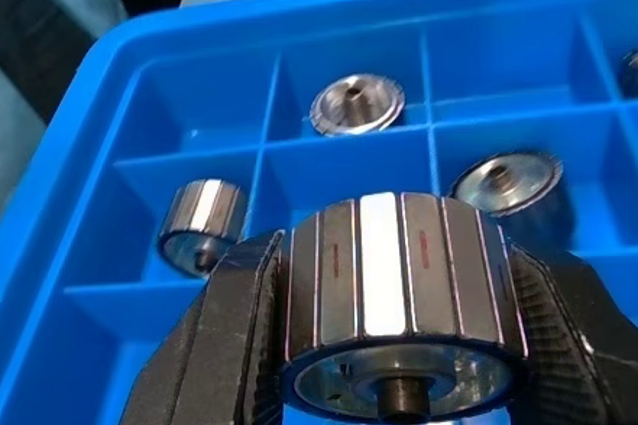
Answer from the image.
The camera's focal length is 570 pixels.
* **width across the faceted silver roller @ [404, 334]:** 1.2 in
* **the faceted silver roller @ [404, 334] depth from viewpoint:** 2.7 in
